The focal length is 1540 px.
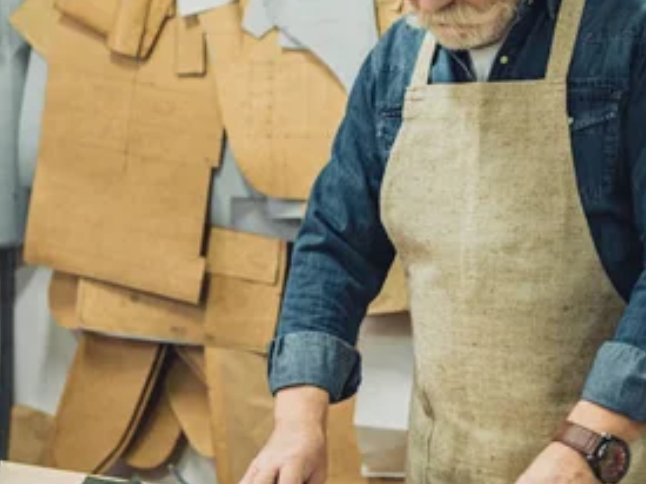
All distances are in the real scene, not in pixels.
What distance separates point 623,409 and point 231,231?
5.43 feet

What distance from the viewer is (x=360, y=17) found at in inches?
120

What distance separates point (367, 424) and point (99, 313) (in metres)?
0.74

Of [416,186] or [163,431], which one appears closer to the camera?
[416,186]

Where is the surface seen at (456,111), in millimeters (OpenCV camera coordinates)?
(179, -175, 2059)

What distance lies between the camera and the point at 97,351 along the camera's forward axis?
11.6 feet

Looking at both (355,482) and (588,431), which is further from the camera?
(355,482)

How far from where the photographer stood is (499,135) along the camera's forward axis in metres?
2.02

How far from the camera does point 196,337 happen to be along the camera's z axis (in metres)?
3.37

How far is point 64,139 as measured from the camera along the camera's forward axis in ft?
11.3

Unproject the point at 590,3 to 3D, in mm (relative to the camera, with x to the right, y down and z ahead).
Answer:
(349, -311, 2003)

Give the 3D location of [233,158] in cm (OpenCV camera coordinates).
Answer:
(-19, -18, 327)

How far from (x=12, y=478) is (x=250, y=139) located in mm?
1224

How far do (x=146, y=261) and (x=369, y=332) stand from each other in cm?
56

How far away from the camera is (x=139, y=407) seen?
3470mm

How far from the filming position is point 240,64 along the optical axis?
3.21 metres

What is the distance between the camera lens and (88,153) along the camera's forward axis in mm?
3416

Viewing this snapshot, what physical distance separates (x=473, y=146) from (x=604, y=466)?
49 centimetres

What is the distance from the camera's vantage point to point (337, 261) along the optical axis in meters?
2.15

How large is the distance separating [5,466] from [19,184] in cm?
150

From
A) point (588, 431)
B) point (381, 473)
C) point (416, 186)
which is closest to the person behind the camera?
point (588, 431)

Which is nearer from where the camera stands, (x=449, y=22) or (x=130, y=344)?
(x=449, y=22)

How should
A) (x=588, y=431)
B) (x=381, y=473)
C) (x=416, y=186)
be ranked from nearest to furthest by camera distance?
(x=588, y=431) → (x=416, y=186) → (x=381, y=473)
